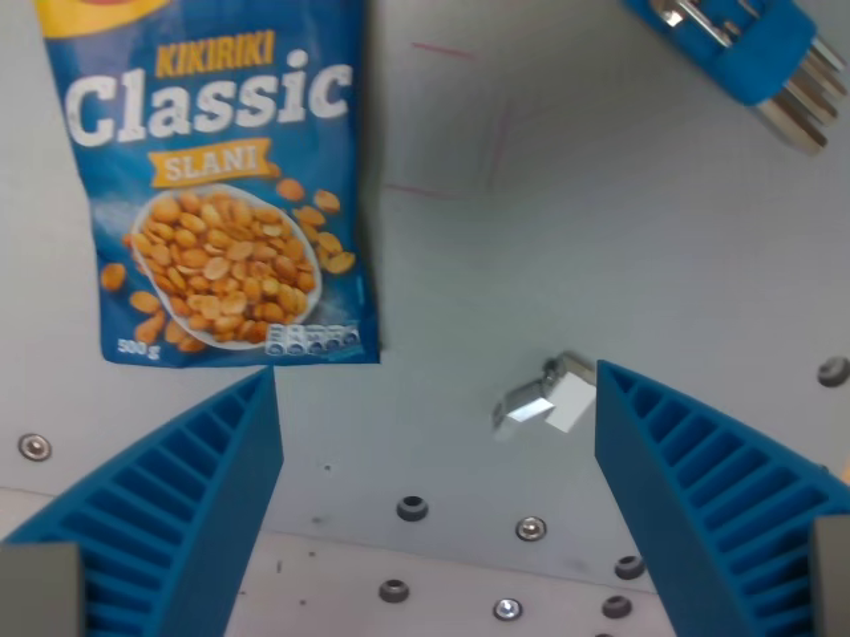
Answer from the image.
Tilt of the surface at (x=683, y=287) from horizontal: 0°
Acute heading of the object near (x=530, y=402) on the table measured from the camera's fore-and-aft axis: 49°
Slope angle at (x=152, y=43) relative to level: 5°
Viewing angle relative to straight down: 24°
